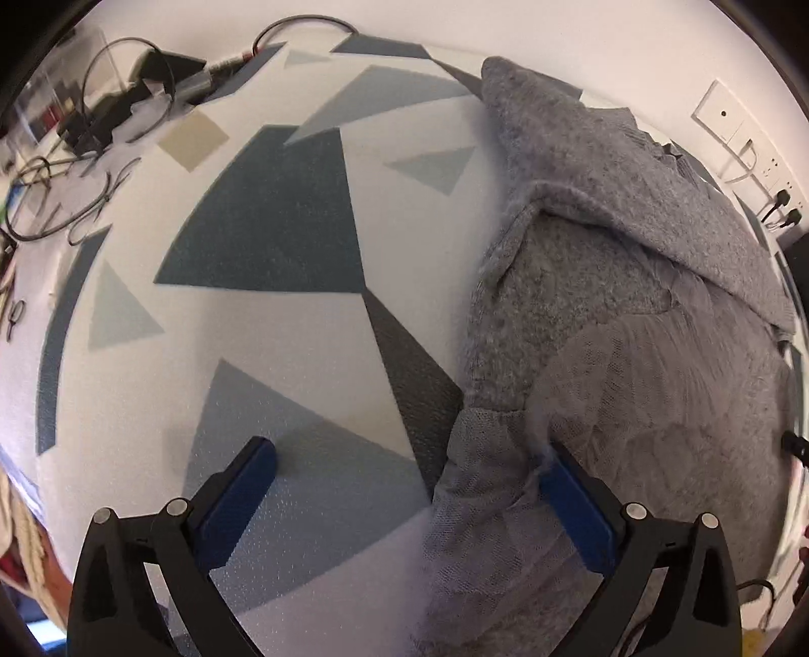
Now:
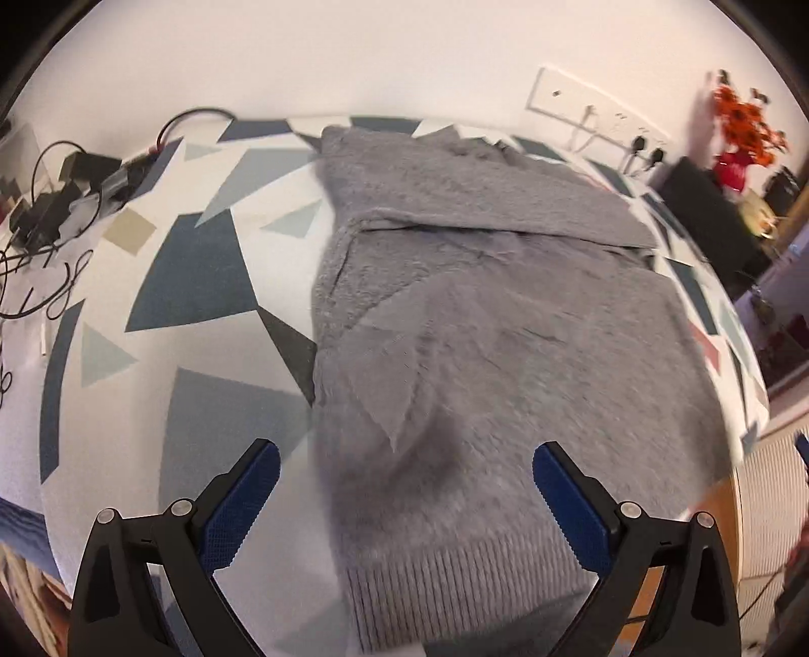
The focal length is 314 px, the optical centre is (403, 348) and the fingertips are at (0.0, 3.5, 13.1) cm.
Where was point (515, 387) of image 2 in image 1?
[668, 493]
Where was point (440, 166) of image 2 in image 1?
[628, 154]
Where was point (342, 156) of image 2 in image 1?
[513, 99]
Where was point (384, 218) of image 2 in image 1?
[573, 203]
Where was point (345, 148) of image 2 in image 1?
[517, 89]
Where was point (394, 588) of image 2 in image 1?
out of view
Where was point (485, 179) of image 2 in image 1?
[672, 192]
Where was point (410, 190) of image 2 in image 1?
[600, 176]
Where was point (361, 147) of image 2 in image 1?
[537, 96]
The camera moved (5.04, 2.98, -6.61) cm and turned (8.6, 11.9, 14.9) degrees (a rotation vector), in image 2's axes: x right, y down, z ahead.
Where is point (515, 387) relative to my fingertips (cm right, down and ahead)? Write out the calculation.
Match in image 1: (668, 493)
Lens distortion: too large to triangulate
Estimated depth ≈ 17.7 cm
Right of the camera ≈ 6.7 cm
Down from the camera ≈ 2.3 cm
Offset = (right, down, depth) - fingertips = (6.7, 2.3, 17.7) - (0.0, 3.5, 13.1) = (6.7, -1.2, 4.6) cm
Between the fingers? no
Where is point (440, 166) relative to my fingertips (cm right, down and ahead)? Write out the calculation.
Match in image 1: (628, 154)
Lens distortion: too large to triangulate
Estimated depth ≈ 26.8 cm
Right of the camera ≈ 3.6 cm
Down from the camera ≈ -17.9 cm
Offset = (right, down, depth) - fingertips = (3.6, -17.9, 26.8) - (0.0, 3.5, 13.1) = (3.6, -21.4, 13.7) cm
Between the fingers? no
